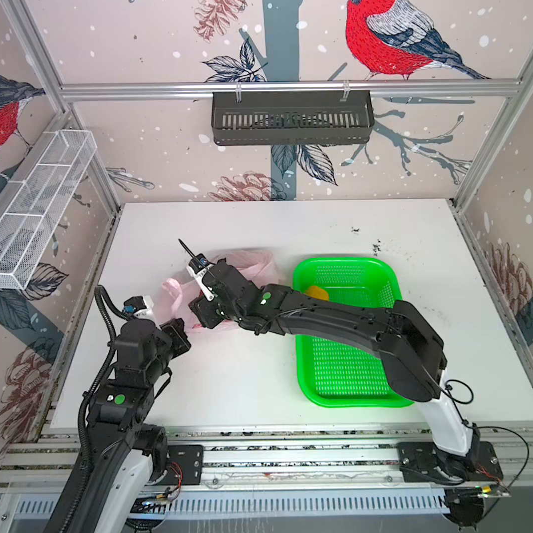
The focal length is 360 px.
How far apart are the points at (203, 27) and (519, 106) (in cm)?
85.8
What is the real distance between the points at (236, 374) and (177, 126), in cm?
72.1
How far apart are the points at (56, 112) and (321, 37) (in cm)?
72.8
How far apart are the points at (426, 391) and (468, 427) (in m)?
0.214
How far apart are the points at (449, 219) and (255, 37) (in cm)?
84.7
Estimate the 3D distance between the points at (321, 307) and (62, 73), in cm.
89.0
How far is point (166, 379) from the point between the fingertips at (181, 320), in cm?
16.3
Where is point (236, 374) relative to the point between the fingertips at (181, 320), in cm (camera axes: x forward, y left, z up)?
8.7, -11.6, -15.3
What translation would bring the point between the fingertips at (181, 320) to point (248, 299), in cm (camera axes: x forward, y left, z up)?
-15.1, -15.9, 7.4
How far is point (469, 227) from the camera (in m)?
1.245
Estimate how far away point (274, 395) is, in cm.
89.6
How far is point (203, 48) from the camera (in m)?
0.914
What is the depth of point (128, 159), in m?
1.168
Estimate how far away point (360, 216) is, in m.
1.222
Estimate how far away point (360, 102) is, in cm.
96.4
